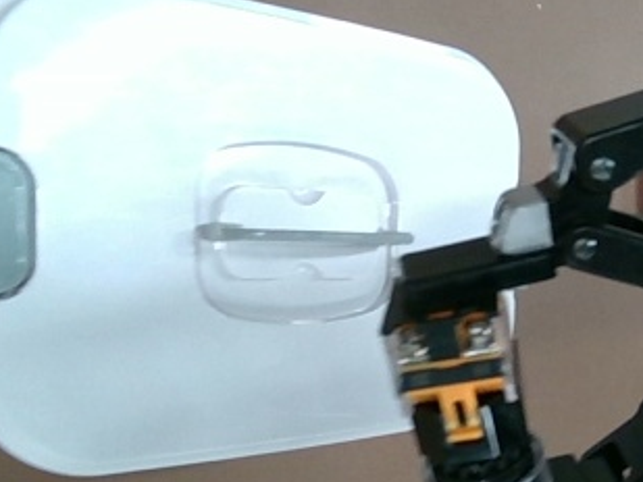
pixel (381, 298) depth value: 47.7 centimetres.
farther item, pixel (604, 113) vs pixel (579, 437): Pixel (579, 437).
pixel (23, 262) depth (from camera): 37.6 centimetres.
